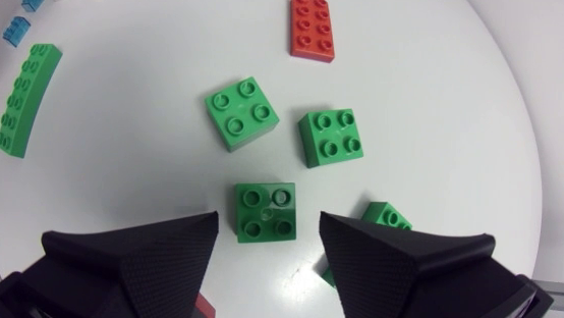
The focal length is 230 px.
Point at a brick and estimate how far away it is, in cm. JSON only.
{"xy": [266, 204], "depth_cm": 11.8}
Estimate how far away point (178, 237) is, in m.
0.070
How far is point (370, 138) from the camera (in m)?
0.159
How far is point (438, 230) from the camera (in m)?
0.161
